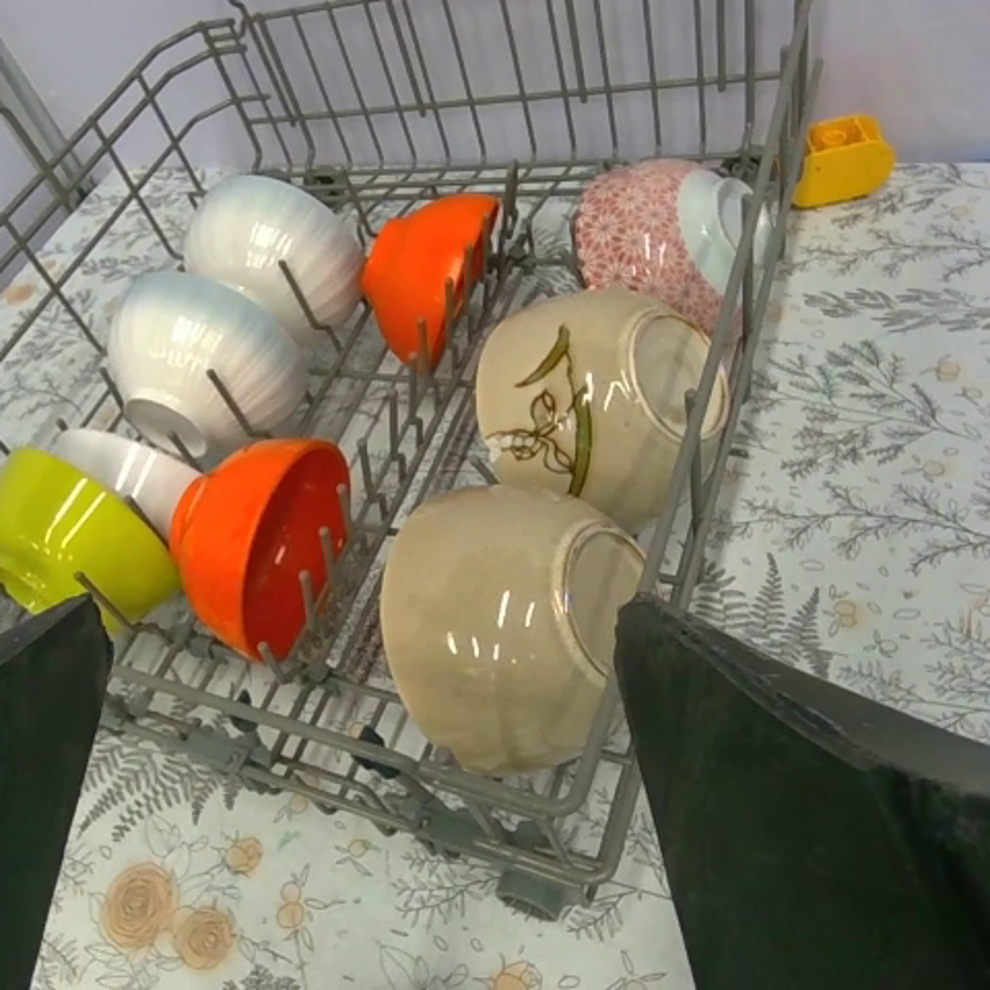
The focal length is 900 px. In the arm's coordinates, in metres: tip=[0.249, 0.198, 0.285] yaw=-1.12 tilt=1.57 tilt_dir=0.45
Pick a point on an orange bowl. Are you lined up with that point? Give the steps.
Orange bowl: at (254, 514)
Spot straight below the gripper: (586, 978)
Gap right in the picture ≈ -0.098 m
Gap up in the picture ≈ 0.164 m
Picture right, in the arm's axes = (cos(yaw), sin(yaw)) = (cos(-1.12), sin(-1.12)) = (0.436, -0.900)
Picture up, in the arm's axes = (-sin(yaw), cos(yaw)) = (0.900, 0.436)
Move = gap right × picture right + gap up × picture up = -0.098 × (0.436, -0.900) + 0.164 × (0.900, 0.436) = (0.105, 0.160) m
Goal = tip + move = (0.249, 0.198) + (0.105, 0.160) = (0.354, 0.358) m
Distance to move = √(0.105² + 0.160²) = 0.191 m
Lined up (within 0.02 m)? 0.191 ≥ 0.02, so no
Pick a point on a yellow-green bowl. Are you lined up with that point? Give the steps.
Yellow-green bowl: at (60, 526)
Spot straight below the gripper: (586, 978)
Gap right in the picture ≈ -0.196 m
Gap up in the picture ≈ 0.180 m
Picture right, in the arm's axes = (cos(yaw), sin(yaw)) = (cos(-1.12), sin(-1.12)) = (0.436, -0.900)
Picture up, in the arm's axes = (-sin(yaw), cos(yaw)) = (0.900, 0.436)
Move = gap right × picture right + gap up × picture up = -0.196 × (0.436, -0.900) + 0.180 × (0.900, 0.436) = (0.077, 0.255) m
Goal = tip + move = (0.249, 0.198) + (0.077, 0.255) = (0.326, 0.453) m
Distance to move = √(0.077² + 0.255²) = 0.266 m
Lined up (within 0.02 m)? 0.266 ≥ 0.02, so no
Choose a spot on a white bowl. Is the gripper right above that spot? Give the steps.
White bowl: at (260, 225)
Spot straight below the gripper: (586, 978)
Gap right in the picture ≈ -0.106 m
Gap up in the picture ≈ 0.371 m
Picture right, in the arm's axes = (cos(yaw), sin(yaw)) = (cos(-1.12), sin(-1.12)) = (0.436, -0.900)
Picture up, in the arm's axes = (-sin(yaw), cos(yaw)) = (0.900, 0.436)
Move = gap right × picture right + gap up × picture up = -0.106 × (0.436, -0.900) + 0.371 × (0.900, 0.436) = (0.288, 0.257) m
Goal = tip + move = (0.249, 0.198) + (0.288, 0.257) = (0.537, 0.455) m
Distance to move = √(0.288² + 0.257²) = 0.386 m
Lined up (within 0.02 m)? 0.386 ≥ 0.02, so no
